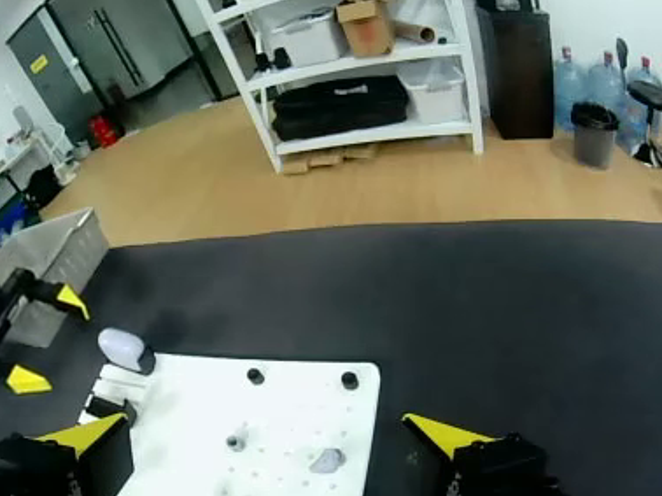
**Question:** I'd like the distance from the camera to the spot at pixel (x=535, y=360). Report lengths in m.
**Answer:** ~0.25 meters.

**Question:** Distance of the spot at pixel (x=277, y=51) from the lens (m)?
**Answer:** ~1.73 meters.

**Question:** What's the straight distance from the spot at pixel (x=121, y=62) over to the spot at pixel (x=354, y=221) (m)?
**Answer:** ~3.45 meters.

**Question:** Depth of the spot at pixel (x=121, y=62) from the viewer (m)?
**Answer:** ~3.24 meters.

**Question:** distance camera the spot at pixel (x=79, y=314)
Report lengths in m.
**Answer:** ~0.32 meters.

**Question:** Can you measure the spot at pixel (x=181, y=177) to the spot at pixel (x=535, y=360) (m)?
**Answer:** ~2.60 meters.

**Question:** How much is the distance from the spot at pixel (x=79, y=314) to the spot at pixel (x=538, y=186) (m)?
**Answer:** ~1.75 meters.

